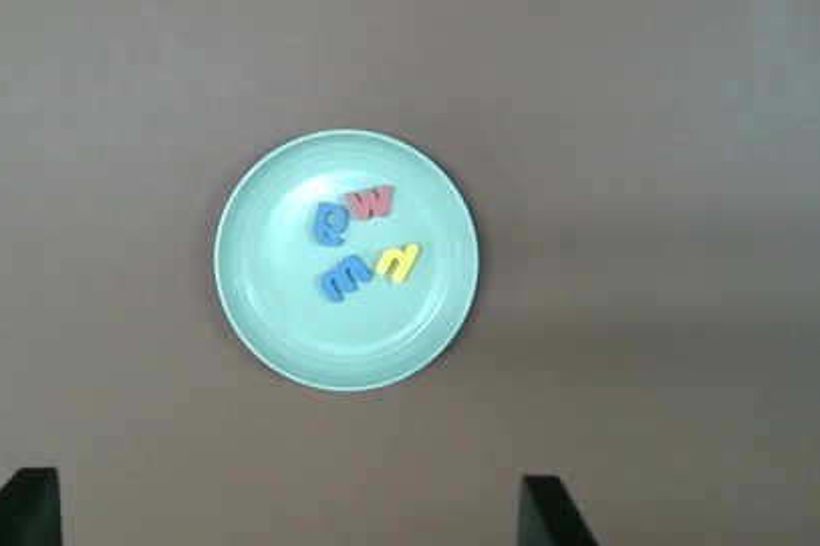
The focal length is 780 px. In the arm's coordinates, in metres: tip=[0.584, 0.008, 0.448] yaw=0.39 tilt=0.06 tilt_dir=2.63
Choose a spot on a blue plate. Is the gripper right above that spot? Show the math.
Blue plate: at (345, 250)
Where the gripper would land: (349, 272)
Error right in the image ~ -0.003 m
Error up in the image ~ 0.017 m
Image right, in the arm's axes = (cos(yaw), sin(yaw)) = (cos(0.39), sin(0.39)) = (0.925, 0.380)
Image up, in the arm's axes = (-sin(yaw), cos(yaw)) = (-0.380, 0.925)
Move = error right * image right + error up * image up = -0.003 * (0.925, 0.380) + 0.017 * (-0.380, 0.925) = (-0.009, 0.015) m
New position = tip + move = (0.584, 0.008) + (-0.009, 0.015) = (0.575, 0.023) m
Distance to move = sqrt((-0.009)**2 + 0.015**2) = 0.017 m
Lined up (within 0.02 m)? 0.017 < 0.02, so yes
